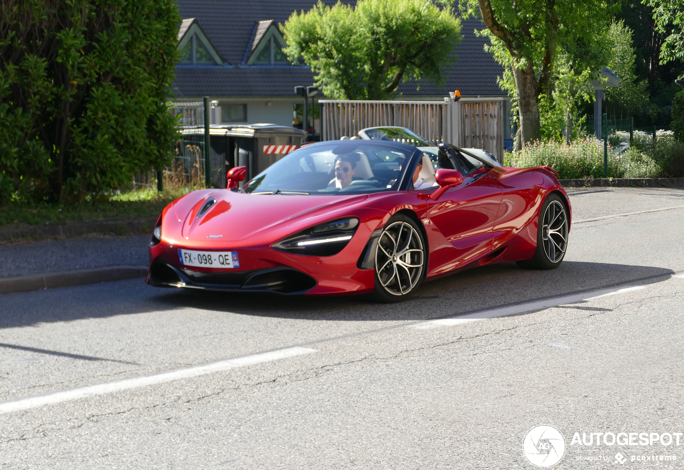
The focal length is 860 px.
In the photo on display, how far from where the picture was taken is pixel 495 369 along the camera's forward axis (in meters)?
4.82

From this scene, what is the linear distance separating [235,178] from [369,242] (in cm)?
192

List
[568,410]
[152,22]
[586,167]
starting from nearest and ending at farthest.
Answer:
[568,410], [152,22], [586,167]

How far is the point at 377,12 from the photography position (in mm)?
32844

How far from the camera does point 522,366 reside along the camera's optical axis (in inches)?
193

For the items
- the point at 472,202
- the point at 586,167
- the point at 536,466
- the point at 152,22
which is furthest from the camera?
the point at 586,167

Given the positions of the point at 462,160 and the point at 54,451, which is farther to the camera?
the point at 462,160

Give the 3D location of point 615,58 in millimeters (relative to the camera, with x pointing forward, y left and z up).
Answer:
(51500, -16383, 10597)

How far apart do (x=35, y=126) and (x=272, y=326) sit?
267 inches

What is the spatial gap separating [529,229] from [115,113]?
20.3ft

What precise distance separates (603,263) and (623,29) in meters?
54.5

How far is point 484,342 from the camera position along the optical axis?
17.9ft

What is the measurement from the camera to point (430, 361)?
16.4 ft

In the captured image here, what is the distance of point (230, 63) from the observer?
1412 inches

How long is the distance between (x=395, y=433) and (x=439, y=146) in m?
4.29

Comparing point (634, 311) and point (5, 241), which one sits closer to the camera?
point (634, 311)

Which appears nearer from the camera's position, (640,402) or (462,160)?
(640,402)

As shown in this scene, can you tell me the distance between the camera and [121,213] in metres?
11.1

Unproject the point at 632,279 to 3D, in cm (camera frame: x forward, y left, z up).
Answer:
(775, -262, -40)

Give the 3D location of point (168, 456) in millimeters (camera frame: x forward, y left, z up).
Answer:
(3535, 711, -909)

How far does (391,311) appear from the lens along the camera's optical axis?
6.38m

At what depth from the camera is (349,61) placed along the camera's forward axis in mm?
32562

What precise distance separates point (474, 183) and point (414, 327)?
2131 mm
